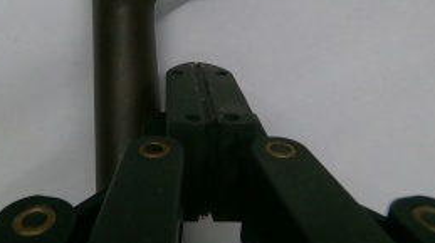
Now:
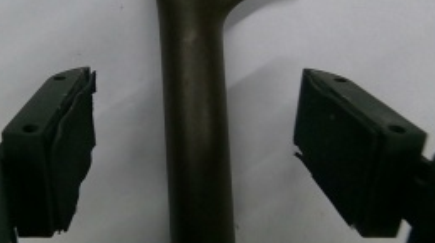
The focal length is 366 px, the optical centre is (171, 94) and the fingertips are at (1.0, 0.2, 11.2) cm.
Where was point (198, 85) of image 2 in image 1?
[128, 52]
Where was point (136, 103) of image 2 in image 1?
[70, 87]
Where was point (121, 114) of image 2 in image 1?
[55, 99]
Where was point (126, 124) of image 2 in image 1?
[59, 108]
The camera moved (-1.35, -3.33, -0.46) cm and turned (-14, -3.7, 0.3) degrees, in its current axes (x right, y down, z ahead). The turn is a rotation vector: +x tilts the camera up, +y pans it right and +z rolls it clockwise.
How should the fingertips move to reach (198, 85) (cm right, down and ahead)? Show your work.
Match in image 1: (128, 52)
Lens distortion: small
With the camera's turn undone = (128, 52) rotated by (14, 3.7, -0.3) degrees = (150, -42)
Shift in y = -42 - 85 = -127 px
Pixels from centre = -42 - 94 = -136 px
Depth = (focal length · move down - pixels from centre · move ahead) / shift = (366 · (-3.33) - (-136) · (-0.46)) / (-127) = (-1218.78 - 62.56) / (-127) = -1281.34 / (-127) = 10.1 cm
Right of the camera = (x - centre x) · depth / focal length = (198 - 171) · 10.1 / 366 = 0.7 cm
Down from the camera = (y - centre y) · depth / focal length = (85 - 94) · 10.1 / 366 = -0.2 cm
Offset = (right, down, depth) - fingertips = (0.7, -0.2, 10.1) - (1.0, 0.2, 11.2) = (-0.3, -0.4, -1.1) cm
Would closing now pinch that exact spot? yes
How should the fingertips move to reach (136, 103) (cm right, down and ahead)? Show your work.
Match in image 1: (70, 87)
Lens distortion: small
With the camera's turn undone = (70, 87) rotated by (14, 3.7, -0.3) degrees = (92, -3)
Shift in y = -3 - 103 = -106 px
Pixels from centre = -3 - 94 = -97 px
Depth = (focal length · move down - pixels from centre · move ahead) / shift = (366 · (-3.33) - (-97) · (-0.46)) / (-106) = (-1218.78 - 44.62) / (-106) = -1263.4 / (-106) = 11.9 cm
Right of the camera = (x - centre x) · depth / focal length = (136 - 171) · 11.9 / 366 = -1.1 cm
Down from the camera = (y - centre y) · depth / focal length = (103 - 94) · 11.9 / 366 = 0.3 cm
Offset = (right, down, depth) - fingertips = (-1.1, 0.3, 11.9) - (1.0, 0.2, 11.2) = (-2.1, 0.1, 0.7) cm
Would closing now pinch that exact spot? maybe
